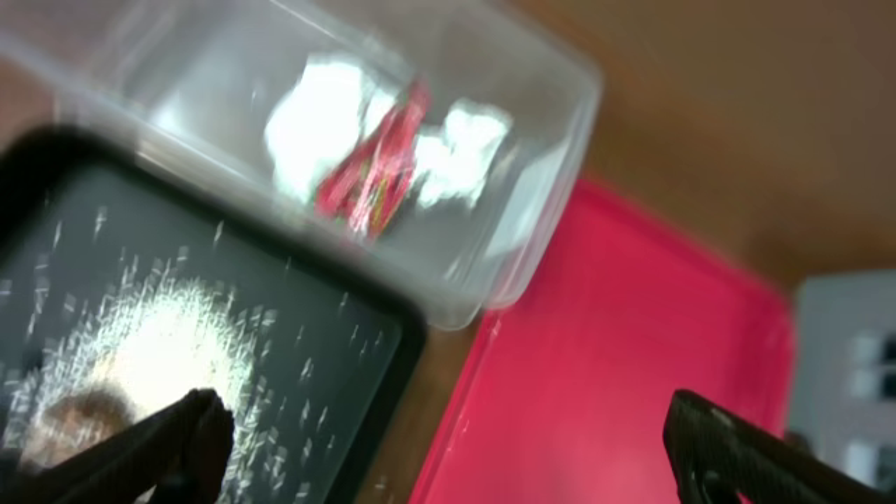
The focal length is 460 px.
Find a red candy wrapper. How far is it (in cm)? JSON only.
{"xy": [361, 191], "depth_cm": 32.7}
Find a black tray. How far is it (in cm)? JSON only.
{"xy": [91, 216], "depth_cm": 29.1}
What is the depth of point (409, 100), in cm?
34.5
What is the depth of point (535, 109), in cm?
35.7
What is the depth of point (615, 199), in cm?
40.4
